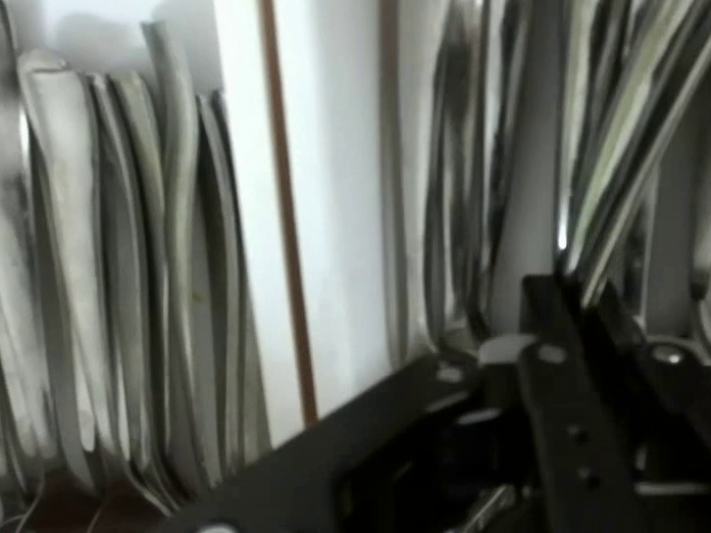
Could you estimate how far the white divider at <330, 136> is from the camera?
[A] 28.0 cm
[B] 54.9 cm
[C] 7.3 cm
[D] 14.2 cm
D
From the camera, how far is the spot at pixel <694, 390>?
[A] 17.0 cm
[B] 11.0 cm
B
The spot at pixel <35, 170> is it farther from camera than the spot at pixel <677, 261>?
[A] Yes
[B] No
A
Camera distance of the spot at pixel <526, 193>?
[A] 28.9 cm
[B] 51.0 cm
[C] 16.3 cm
[D] 9.2 cm
C
